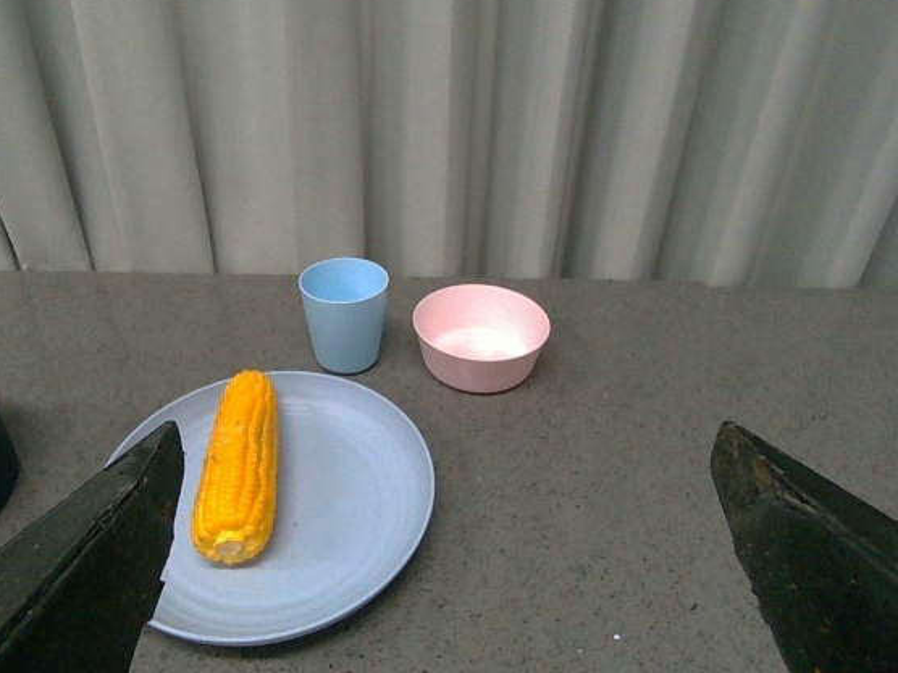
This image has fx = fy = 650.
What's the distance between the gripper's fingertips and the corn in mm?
~313mm

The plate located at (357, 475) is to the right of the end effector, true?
no

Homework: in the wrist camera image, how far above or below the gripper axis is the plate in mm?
down by 274mm

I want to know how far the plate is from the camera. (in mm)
~461mm

